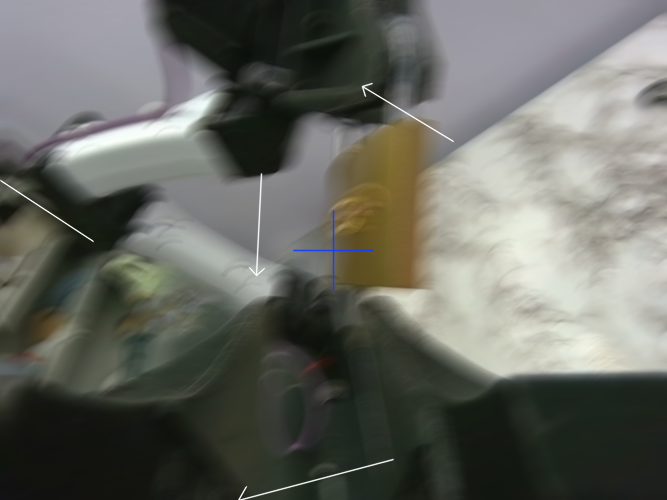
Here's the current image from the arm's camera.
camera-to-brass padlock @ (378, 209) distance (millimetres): 125
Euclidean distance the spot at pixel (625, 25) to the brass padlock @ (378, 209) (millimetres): 803
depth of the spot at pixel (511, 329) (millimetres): 479
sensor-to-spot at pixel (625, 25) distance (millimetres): 669
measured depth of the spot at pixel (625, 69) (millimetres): 609
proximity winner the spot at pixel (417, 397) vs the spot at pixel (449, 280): spot at pixel (417, 397)
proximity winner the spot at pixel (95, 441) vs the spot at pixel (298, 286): spot at pixel (95, 441)
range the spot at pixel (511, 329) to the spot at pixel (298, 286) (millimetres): 278
